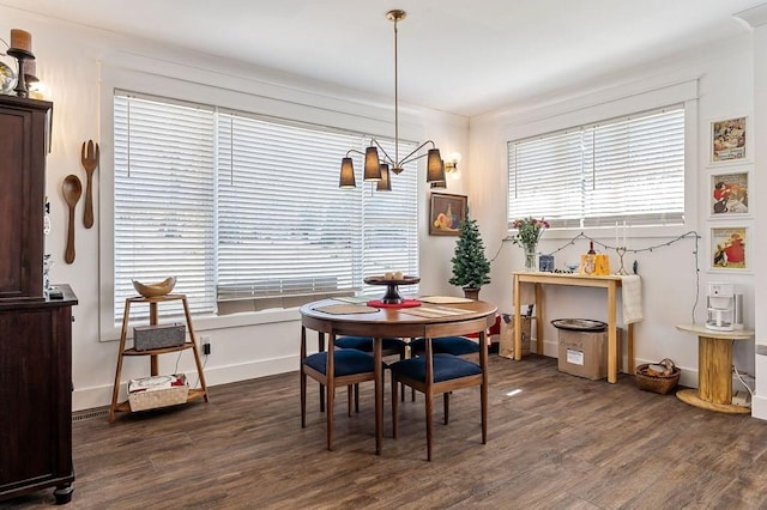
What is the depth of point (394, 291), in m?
3.021
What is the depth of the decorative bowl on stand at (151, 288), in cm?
333.1
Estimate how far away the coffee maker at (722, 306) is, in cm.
339.6
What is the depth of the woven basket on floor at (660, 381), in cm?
366.8
